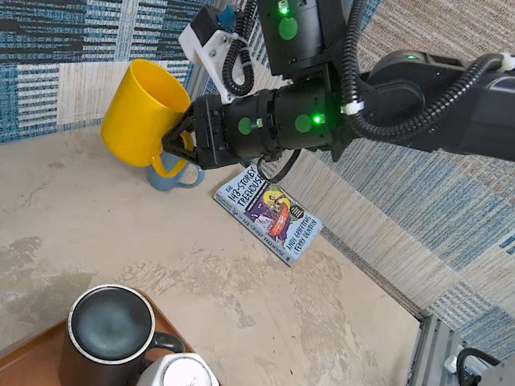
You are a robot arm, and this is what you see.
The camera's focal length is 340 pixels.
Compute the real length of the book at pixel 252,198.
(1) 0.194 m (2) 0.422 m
1
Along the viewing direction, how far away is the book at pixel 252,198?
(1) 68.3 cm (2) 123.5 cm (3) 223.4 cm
1
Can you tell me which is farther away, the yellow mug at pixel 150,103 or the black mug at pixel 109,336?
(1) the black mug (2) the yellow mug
2
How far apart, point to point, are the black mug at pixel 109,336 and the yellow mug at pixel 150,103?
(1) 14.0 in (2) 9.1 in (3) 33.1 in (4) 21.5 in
2
